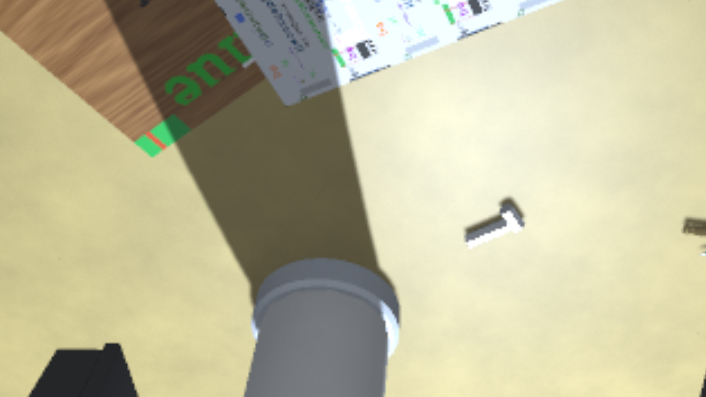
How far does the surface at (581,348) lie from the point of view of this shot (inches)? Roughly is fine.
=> That's 22 inches.
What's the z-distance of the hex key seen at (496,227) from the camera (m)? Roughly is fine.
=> Looks like 0.49 meters.
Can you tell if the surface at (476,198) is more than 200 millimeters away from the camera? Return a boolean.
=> true
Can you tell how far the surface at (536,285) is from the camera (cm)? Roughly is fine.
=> 53 centimeters.
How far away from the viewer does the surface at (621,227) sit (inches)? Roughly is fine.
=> Estimated at 19 inches.
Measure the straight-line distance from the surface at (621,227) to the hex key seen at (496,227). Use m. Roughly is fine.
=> Roughly 0.07 meters.
